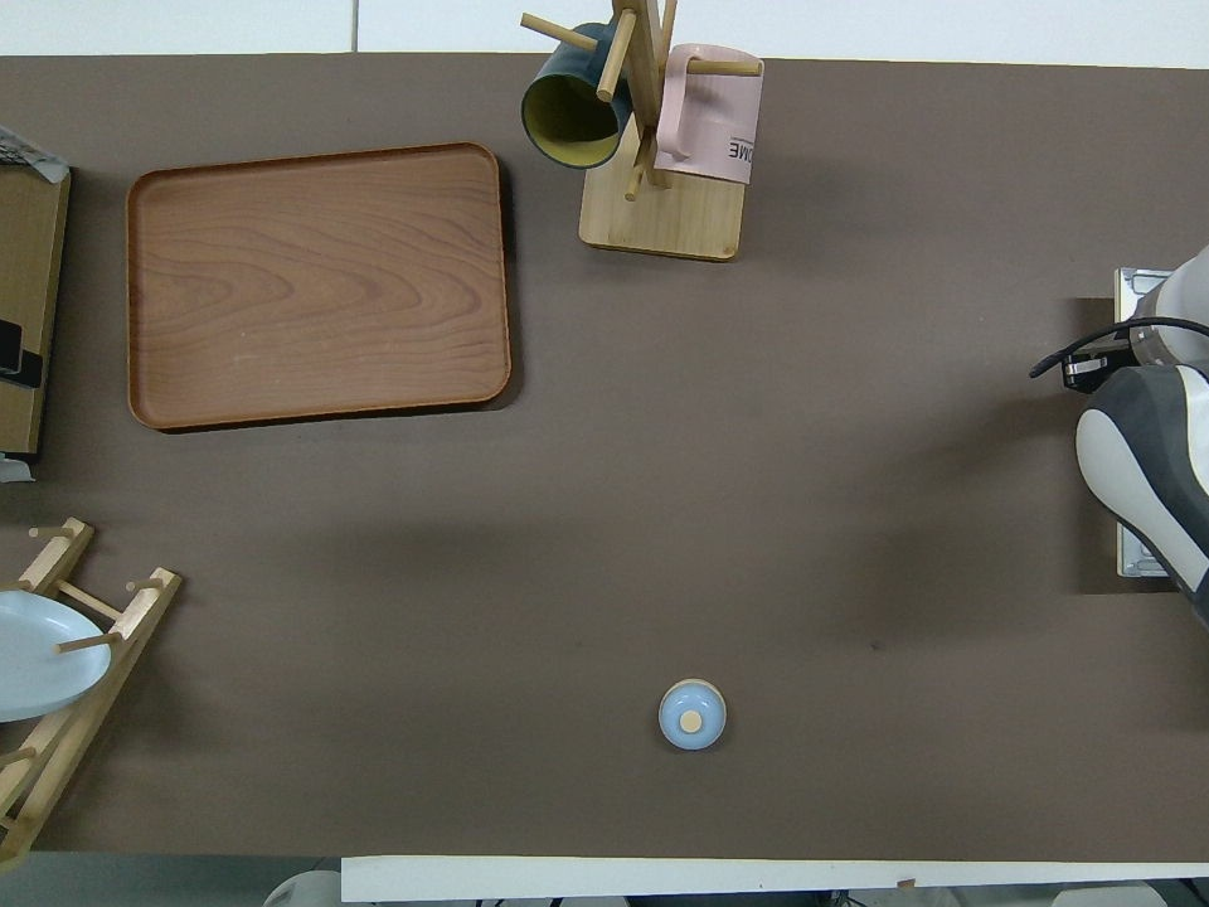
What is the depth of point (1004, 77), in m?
0.886
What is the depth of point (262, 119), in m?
0.880
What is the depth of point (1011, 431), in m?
0.853
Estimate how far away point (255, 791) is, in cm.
81.4
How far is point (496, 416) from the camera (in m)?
0.853
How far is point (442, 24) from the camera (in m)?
0.891
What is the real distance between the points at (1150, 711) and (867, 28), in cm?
74.0
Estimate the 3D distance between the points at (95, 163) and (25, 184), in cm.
6.4
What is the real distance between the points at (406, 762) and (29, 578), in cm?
39.0
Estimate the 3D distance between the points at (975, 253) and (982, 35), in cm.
22.9
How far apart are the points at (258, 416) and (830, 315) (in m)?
0.574
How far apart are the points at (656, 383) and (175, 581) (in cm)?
50.2
